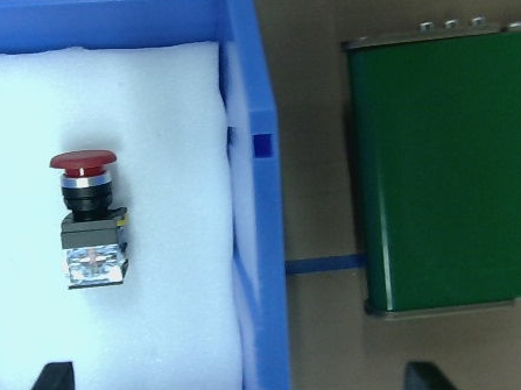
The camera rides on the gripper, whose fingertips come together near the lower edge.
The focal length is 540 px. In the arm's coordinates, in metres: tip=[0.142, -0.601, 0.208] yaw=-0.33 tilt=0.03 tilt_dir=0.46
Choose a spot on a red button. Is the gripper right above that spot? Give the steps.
Red button: pixel (84, 162)
Going straight down, the gripper lands at: (217, 245)
Gap right in the picture ≈ -0.075 m
Gap up in the picture ≈ 0.056 m
Picture right, in the arm's axes = (cos(yaw), sin(yaw)) = (cos(-0.33), sin(-0.33)) = (0.946, -0.324)
Picture up, in the arm's axes = (-sin(yaw), cos(yaw)) = (0.324, 0.946)
Move = gap right × picture right + gap up × picture up = -0.075 × (0.946, -0.324) + 0.056 × (0.324, 0.946) = (-0.053, 0.077) m
New position = tip + move = (0.142, -0.601) + (-0.053, 0.077) = (0.089, -0.524) m
Length of the move = √((-0.053)² + 0.077²) = 0.093 m
Lined up (within 0.02 m)? 0.093 ≥ 0.02, so no
